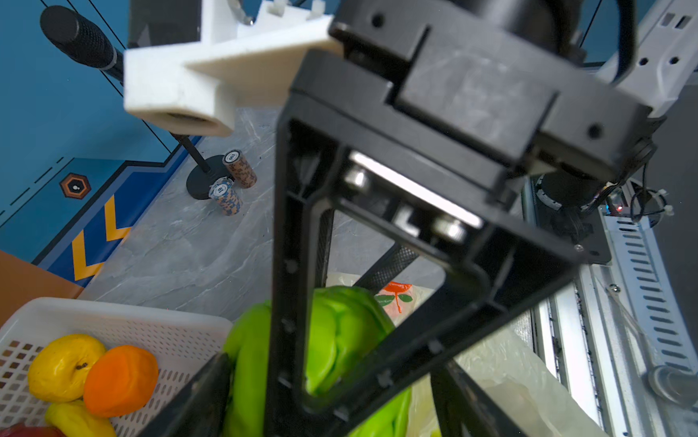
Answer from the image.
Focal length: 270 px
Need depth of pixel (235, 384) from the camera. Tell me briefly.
Somewhere near 8.0 cm.
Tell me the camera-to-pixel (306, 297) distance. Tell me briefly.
Its depth is about 6.2 cm.
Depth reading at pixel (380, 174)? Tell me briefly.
It's 5.1 cm away.
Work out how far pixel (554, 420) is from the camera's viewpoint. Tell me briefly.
19.0 cm or so.
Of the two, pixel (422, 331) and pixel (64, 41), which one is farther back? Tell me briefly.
pixel (64, 41)
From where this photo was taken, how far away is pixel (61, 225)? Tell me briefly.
Somewhere near 45.0 cm.
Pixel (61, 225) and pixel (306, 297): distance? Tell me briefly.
Around 64.2 cm, point to point.
